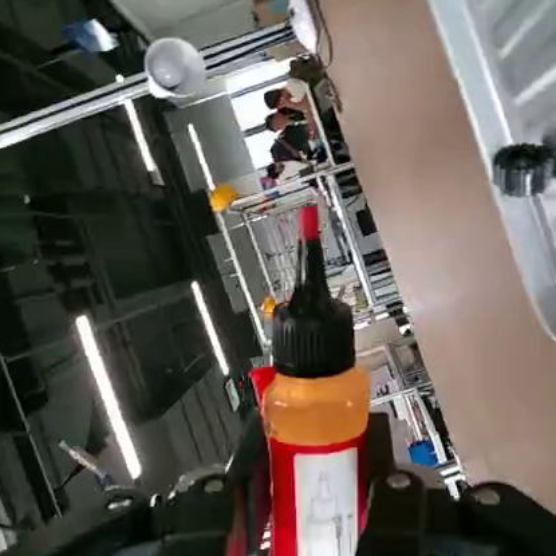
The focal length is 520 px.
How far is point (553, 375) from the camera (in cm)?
29.5
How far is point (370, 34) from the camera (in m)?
0.48
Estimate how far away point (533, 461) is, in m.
0.42
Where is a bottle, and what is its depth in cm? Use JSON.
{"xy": [318, 393], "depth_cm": 12.1}
